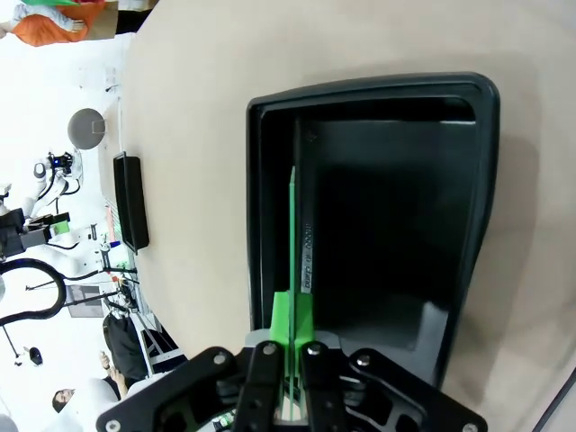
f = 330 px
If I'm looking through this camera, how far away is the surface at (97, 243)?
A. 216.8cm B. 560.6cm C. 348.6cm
A
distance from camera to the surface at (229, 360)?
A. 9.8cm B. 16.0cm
A
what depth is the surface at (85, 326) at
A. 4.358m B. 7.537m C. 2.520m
C
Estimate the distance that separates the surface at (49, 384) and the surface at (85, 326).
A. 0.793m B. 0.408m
A
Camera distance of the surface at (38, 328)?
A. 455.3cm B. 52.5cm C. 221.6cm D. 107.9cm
C
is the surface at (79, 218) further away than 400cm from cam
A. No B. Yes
A
